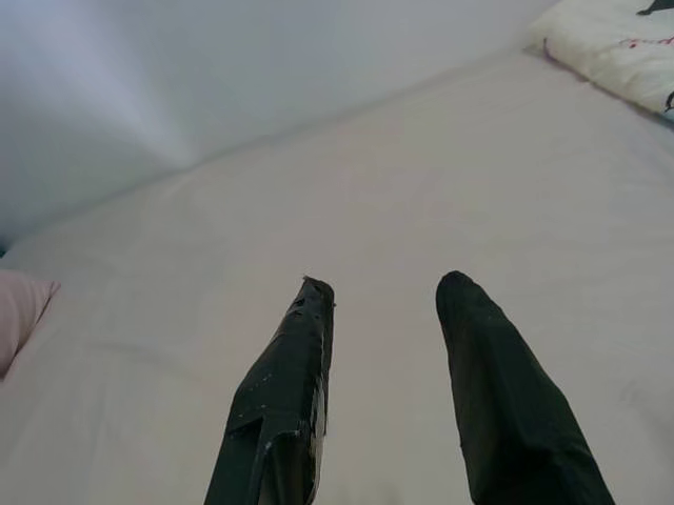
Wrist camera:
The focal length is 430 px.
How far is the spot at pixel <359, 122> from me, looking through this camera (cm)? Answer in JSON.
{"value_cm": 84.1}
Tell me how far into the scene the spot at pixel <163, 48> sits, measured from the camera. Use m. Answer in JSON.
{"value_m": 0.805}
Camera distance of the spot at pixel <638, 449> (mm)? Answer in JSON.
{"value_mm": 328}
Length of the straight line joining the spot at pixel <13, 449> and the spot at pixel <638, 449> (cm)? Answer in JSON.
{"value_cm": 67.0}
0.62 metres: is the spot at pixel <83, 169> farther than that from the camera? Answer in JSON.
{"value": true}
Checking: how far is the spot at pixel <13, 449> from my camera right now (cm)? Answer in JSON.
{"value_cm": 52.5}
